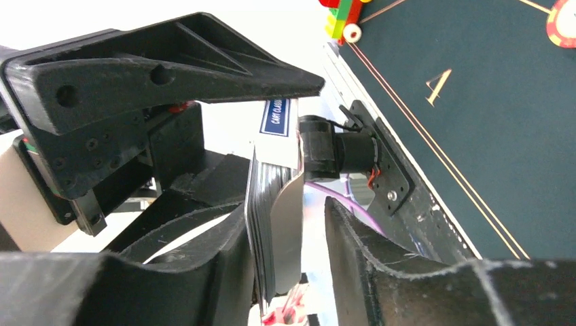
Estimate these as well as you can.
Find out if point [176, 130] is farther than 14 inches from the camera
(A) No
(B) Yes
(A)
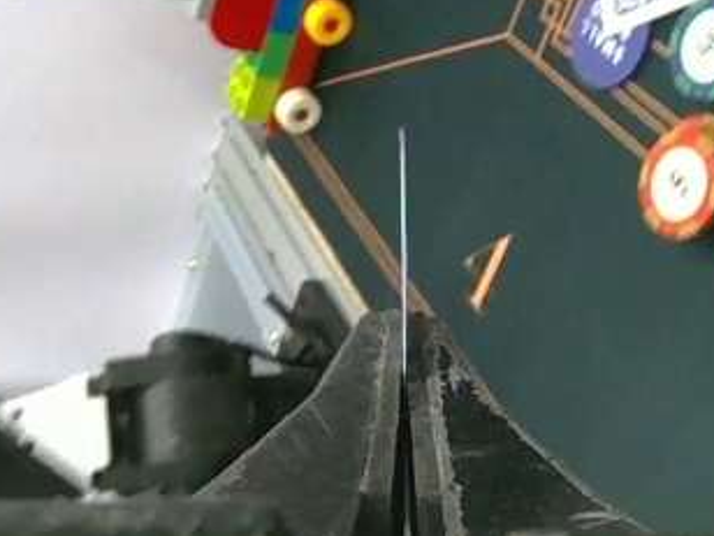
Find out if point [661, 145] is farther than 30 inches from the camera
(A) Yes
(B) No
(B)
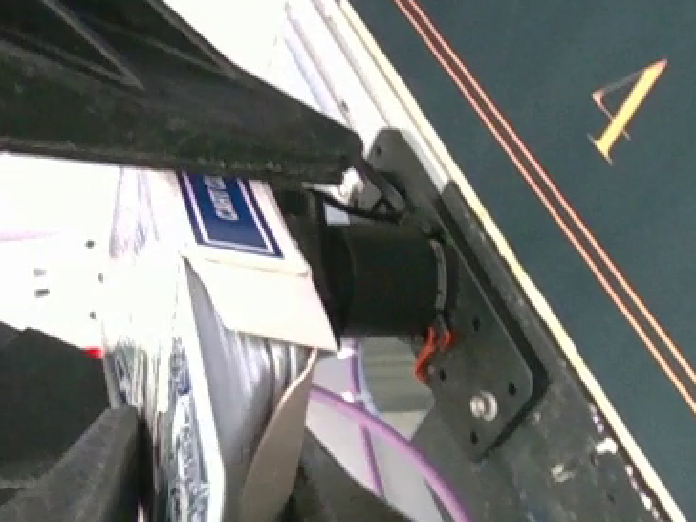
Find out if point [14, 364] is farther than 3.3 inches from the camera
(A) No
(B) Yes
(B)
